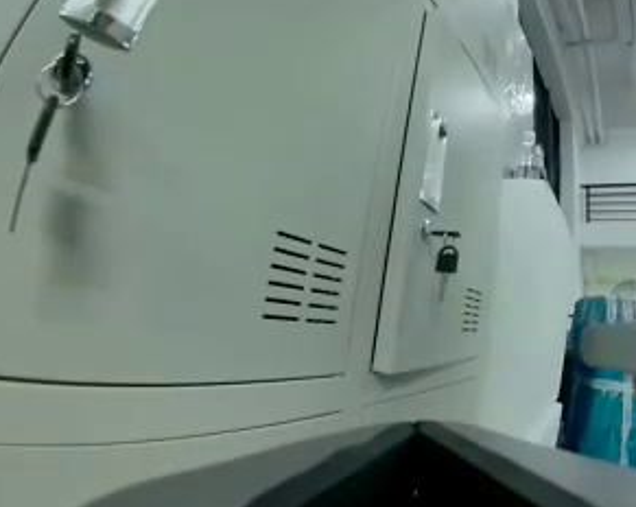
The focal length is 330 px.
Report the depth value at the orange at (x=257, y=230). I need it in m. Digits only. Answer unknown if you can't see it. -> unknown
What's the depth of the doors at (x=191, y=143) in this frame, in m? Digits only. Answer unknown if you can't see it. -> 0.185
Can you tell how far pixel (x=165, y=280) is from the camera, in m? Digits only. -> 0.178
Does pixel (x=420, y=195) lie farther from the camera than pixel (x=591, y=440)? Reply YES or NO. -> NO
